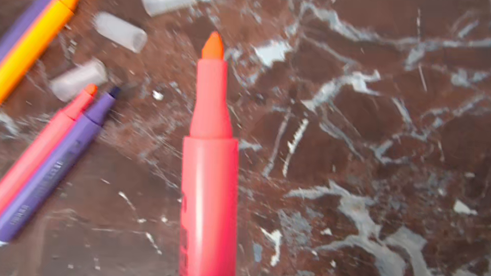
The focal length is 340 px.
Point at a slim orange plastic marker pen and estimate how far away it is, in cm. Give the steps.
Position in the image: (209, 212)
Endpoints: (181, 215), (236, 216)
Apparent span = √((236 - 181)² + (216 - 215)²) = 55 px
Actual span ≈ 1.3 cm
Depth = focal length × actual span / apparent span = 340 × 1.3 / 55 = 8.0 cm
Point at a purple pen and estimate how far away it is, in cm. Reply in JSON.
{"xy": [83, 134], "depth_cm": 22.5}
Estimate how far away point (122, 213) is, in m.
0.211
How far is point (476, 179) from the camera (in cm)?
16.1
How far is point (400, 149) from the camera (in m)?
0.174
